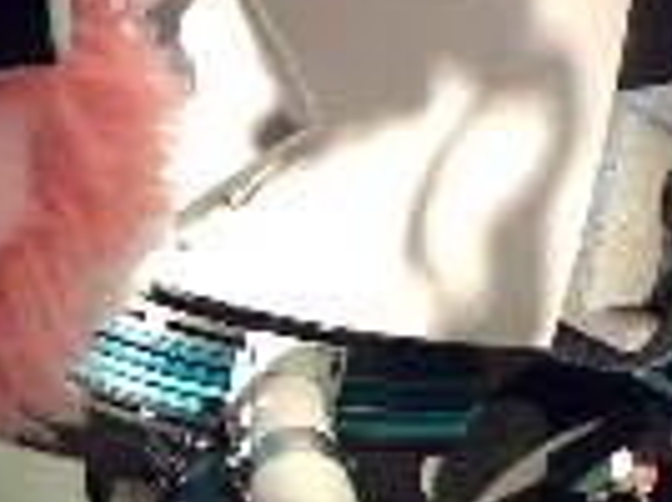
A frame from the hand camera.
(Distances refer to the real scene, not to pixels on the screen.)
how far away is the spot at x=198, y=424 from the spot at x=453, y=379
Approximately 37.8 cm
how far away is the spot at x=433, y=444 from the spot at x=629, y=107
Approximately 108.5 cm
how far away is the spot at x=353, y=52 from the spot at x=509, y=494
Approximately 124.2 cm
Does the spot at x=198, y=424 appear deeper in the image than the spot at x=524, y=112?
Yep
How far off is the spot at x=509, y=494 from whoever took this picture?
Approximately 99.5 cm
Checking: how far is the spot at x=353, y=52 from my camera right now?
Approximately 40.4 cm
I need to know: is the spot at x=629, y=107 nearer the camera than the spot at x=453, y=379 is?
Nope
what is distance of the spot at x=433, y=444 to the camera
Approximately 59.2 cm
